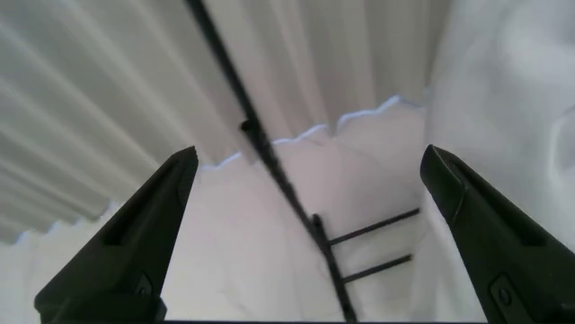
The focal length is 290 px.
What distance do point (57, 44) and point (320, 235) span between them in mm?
1087

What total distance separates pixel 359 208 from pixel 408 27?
2.346 feet

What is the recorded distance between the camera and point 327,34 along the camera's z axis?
1094mm

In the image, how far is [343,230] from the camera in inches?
43.98

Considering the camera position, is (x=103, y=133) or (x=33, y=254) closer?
(x=103, y=133)

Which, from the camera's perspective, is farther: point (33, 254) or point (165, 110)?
point (33, 254)

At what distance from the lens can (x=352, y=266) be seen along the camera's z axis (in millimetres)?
1029

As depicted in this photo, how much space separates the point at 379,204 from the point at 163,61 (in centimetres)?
95.8

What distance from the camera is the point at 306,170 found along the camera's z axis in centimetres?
132.7

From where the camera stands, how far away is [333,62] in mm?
1185

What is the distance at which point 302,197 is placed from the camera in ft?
4.095

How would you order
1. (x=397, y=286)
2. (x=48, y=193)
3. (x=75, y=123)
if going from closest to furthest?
(x=397, y=286), (x=75, y=123), (x=48, y=193)

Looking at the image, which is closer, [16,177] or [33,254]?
[16,177]

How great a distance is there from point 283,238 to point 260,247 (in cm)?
9.8

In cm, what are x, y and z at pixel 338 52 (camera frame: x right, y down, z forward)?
(21.0, -44.1, 115.9)

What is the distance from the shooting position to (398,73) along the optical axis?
1276 mm

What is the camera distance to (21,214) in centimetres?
142.0

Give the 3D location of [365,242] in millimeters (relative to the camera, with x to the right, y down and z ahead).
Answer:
(291, 288, 1063)

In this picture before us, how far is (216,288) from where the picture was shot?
1.128 m

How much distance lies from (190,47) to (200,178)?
664mm

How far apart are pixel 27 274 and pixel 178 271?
848mm

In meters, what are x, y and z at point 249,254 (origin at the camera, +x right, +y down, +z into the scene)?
(-0.145, 0.363, 1.171)

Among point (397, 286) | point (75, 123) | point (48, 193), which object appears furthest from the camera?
point (48, 193)
